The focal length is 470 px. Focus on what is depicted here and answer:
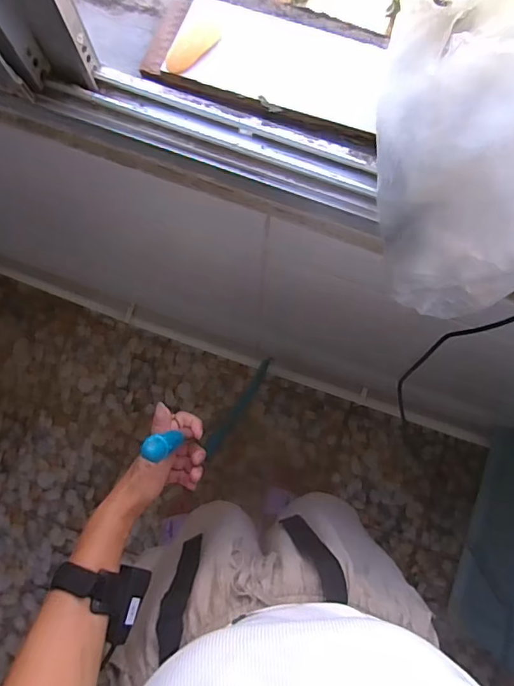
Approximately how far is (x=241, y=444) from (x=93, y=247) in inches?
31.01

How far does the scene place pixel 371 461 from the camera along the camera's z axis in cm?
151.2

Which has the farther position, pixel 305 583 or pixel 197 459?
pixel 197 459

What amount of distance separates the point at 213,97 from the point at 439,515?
4.626 ft

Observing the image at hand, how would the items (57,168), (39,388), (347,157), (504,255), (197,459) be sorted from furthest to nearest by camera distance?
(39,388) → (57,168) → (197,459) → (347,157) → (504,255)

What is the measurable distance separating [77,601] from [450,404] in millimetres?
1070

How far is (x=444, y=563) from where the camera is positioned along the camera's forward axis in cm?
144.1

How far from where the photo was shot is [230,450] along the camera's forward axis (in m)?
1.541

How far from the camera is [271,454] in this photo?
1510mm

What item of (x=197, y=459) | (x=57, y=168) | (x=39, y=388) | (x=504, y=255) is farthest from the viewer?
(x=39, y=388)

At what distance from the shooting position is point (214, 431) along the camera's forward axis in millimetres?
1535

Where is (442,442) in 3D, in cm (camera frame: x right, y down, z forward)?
(59.3, 31.8, 150.1)

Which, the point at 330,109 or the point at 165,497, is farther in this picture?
the point at 165,497

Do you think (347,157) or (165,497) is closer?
(347,157)

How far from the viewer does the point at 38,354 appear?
154.5cm

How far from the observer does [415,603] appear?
1.827 ft

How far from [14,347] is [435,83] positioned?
154.9 centimetres

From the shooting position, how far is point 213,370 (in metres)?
1.556

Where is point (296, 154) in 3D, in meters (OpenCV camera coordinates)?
(0.040, -0.194, 0.483)

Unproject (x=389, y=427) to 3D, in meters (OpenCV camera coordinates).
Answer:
(0.428, 0.272, 1.514)

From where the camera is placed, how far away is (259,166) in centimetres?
47.7

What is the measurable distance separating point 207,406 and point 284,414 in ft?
0.842

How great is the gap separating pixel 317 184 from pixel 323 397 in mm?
1133
